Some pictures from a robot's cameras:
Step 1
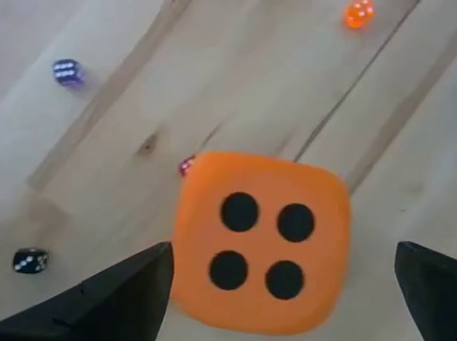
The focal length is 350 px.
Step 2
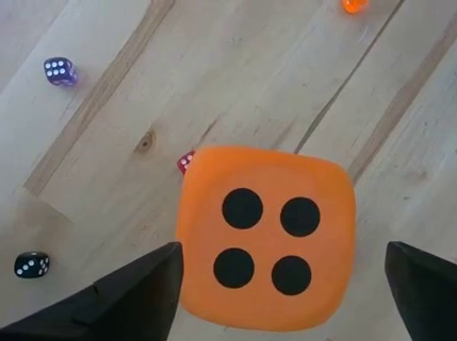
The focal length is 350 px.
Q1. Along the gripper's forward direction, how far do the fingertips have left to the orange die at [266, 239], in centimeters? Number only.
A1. 3.4

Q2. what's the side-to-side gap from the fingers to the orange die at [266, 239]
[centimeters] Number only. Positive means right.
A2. -0.5

